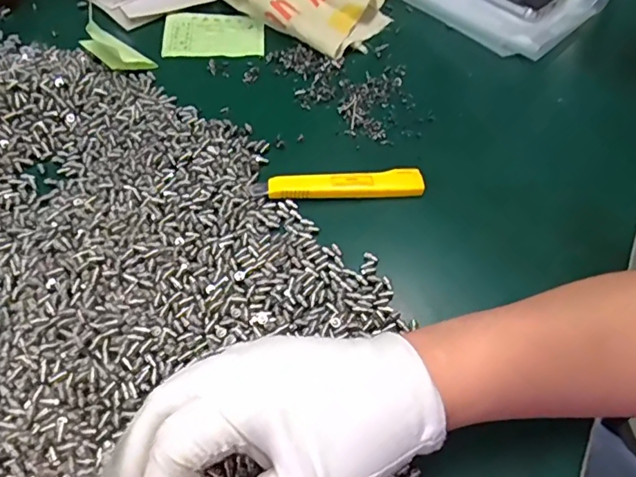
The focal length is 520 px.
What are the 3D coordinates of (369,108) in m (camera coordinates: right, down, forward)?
(0.044, -0.112, 0.449)

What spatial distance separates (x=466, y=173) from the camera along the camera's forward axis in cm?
42.1

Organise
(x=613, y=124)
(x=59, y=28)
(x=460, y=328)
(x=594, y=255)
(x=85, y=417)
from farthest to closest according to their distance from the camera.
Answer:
(x=59, y=28) → (x=613, y=124) → (x=594, y=255) → (x=85, y=417) → (x=460, y=328)

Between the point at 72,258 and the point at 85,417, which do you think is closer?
the point at 85,417

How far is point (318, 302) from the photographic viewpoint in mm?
331

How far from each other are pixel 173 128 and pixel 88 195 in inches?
3.35

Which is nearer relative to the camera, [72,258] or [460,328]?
[460,328]

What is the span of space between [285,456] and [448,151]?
0.309m

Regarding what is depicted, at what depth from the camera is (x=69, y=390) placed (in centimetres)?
28.6

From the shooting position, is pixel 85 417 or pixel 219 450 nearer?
pixel 219 450

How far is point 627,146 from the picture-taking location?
0.402 meters

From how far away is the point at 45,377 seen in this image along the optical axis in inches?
11.41

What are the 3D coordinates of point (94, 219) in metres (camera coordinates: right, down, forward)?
(-0.153, -0.013, 0.357)

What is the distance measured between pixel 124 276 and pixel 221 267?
0.199ft

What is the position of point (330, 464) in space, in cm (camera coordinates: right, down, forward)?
(0.5, 8.4, 19.4)

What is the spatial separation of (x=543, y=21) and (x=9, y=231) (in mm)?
515

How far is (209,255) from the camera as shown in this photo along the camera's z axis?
347 mm

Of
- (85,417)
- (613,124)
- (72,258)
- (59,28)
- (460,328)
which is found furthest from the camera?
(59,28)

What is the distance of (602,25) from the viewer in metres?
0.593

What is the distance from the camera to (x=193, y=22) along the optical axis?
0.513m

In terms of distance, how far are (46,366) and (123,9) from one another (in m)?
0.371

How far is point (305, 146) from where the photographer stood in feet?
1.381

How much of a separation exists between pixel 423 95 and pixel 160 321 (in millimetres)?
294
